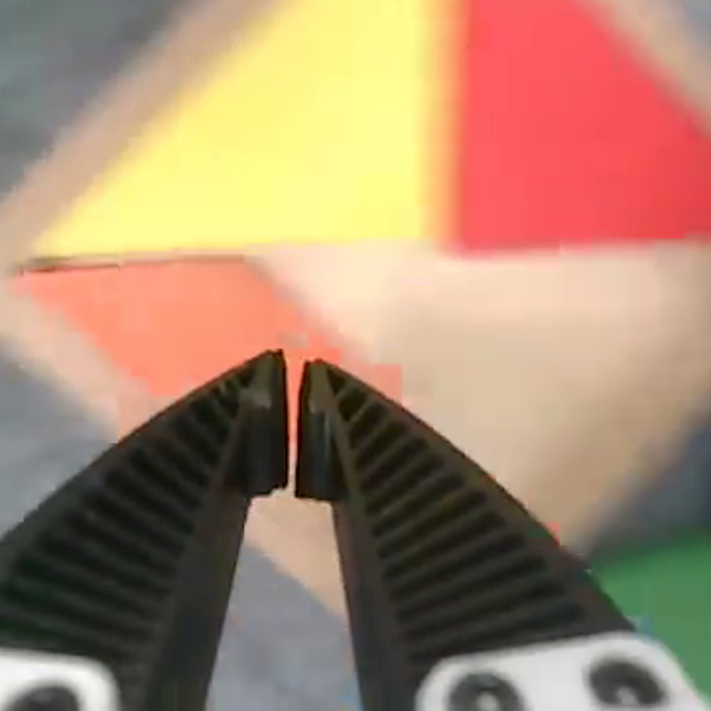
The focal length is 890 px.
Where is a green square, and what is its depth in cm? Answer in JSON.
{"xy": [690, 591], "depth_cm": 17.2}
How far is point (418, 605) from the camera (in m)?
0.085
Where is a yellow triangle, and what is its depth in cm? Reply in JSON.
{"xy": [302, 144], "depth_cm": 15.6}
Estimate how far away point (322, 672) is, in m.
0.173
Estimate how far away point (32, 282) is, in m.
0.155
